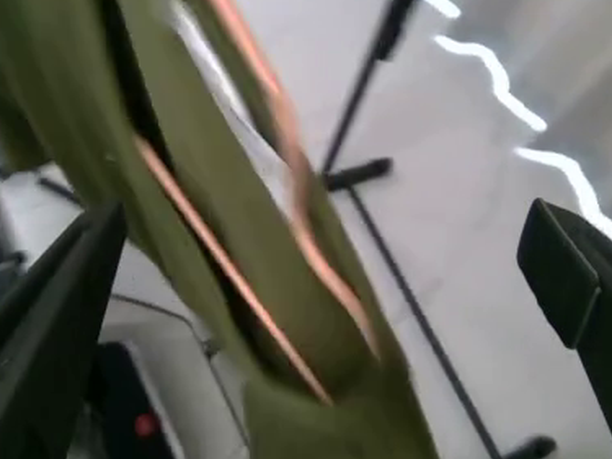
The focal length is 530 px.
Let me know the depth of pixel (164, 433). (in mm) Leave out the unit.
747

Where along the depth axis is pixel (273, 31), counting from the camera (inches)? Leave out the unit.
56.9

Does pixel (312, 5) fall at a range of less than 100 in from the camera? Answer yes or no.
yes

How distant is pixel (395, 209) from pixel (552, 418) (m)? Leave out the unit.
0.569

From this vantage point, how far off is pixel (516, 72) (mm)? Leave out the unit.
1470

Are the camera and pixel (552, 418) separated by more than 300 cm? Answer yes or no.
no

